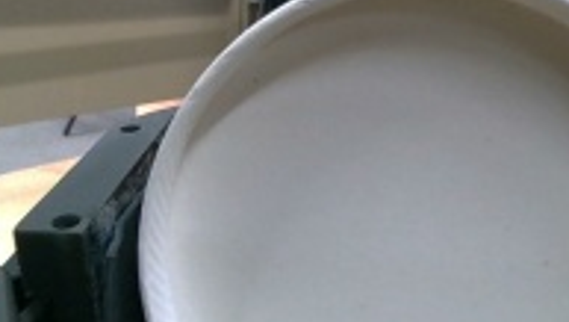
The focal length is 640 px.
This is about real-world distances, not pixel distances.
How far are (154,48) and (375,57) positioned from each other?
179.1 cm

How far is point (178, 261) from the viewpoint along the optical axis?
89 mm

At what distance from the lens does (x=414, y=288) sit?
0.088m

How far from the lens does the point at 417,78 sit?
0.293ft

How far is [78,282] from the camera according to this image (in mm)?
78

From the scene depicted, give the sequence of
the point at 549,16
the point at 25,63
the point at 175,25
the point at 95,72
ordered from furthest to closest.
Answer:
1. the point at 175,25
2. the point at 95,72
3. the point at 25,63
4. the point at 549,16

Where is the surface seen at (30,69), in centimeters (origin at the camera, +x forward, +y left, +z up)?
(160.5, 60.7, 22.3)

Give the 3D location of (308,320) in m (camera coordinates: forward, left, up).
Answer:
(0.089, -0.003, -0.022)

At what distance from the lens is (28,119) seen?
163.4 cm

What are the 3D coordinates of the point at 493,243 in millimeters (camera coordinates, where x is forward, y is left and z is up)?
(87, -29, -11)

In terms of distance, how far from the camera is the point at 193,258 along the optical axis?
0.090m

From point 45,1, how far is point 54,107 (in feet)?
0.869

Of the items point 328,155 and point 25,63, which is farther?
point 25,63

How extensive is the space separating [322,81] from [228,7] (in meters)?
1.911

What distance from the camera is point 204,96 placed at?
0.088m

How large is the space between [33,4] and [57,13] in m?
0.059

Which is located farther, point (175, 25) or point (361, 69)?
point (175, 25)

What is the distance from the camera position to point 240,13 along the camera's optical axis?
1.960 metres

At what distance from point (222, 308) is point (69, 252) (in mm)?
23

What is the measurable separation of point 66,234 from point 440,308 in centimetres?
4.9

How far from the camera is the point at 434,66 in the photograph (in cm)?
8.9

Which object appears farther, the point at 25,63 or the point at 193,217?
the point at 25,63

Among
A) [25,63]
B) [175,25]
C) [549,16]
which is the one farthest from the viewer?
[175,25]
